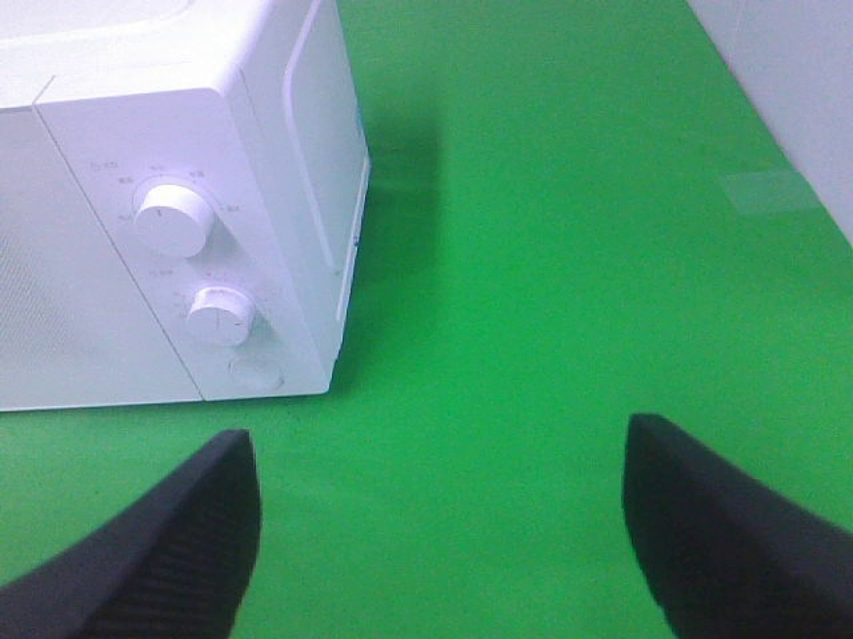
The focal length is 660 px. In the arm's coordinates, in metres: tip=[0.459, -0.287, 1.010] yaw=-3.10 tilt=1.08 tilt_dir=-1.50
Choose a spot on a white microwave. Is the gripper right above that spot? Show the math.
White microwave: pixel (184, 165)
Where the gripper would land: below the picture
Offset right in the picture ≈ -0.123 m
Offset up in the picture ≈ 0.214 m
Picture right, in the arm's axes = (cos(yaw), sin(yaw)) = (cos(-3.10), sin(-3.10)) = (-0.999, -0.042)
Picture up, in the arm's axes = (-sin(yaw), cos(yaw)) = (0.042, -0.999)
Move = offset right × picture right + offset up × picture up = -0.123 × (-0.999, -0.042) + 0.214 × (0.042, -0.999) = (0.132, -0.209) m
Target = tip + move = (0.459, -0.287) + (0.132, -0.209) = (0.591, -0.496) m
Length of the move = √(0.132² + (-0.209)²) = 0.247 m
Lined up (within 0.02 m)? 0.247 ≥ 0.02, so no
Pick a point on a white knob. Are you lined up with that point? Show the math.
White knob: pixel (173, 222)
Where the gripper would land: below the picture
Offset right in the picture ≈ -0.132 m
Offset up in the picture ≈ 0.197 m
Picture right, in the arm's axes = (cos(yaw), sin(yaw)) = (cos(-3.10), sin(-3.10)) = (-0.999, -0.042)
Picture up, in the arm's axes = (-sin(yaw), cos(yaw)) = (0.042, -0.999)
Move = offset right × picture right + offset up × picture up = -0.132 × (-0.999, -0.042) + 0.197 × (0.042, -0.999) = (0.140, -0.191) m
Target = tip + move = (0.459, -0.287) + (0.140, -0.191) = (0.599, -0.478) m
Length of the move = √(0.140² + (-0.191)²) = 0.237 m
Lined up (within 0.02 m)? 0.237 ≥ 0.02, so no
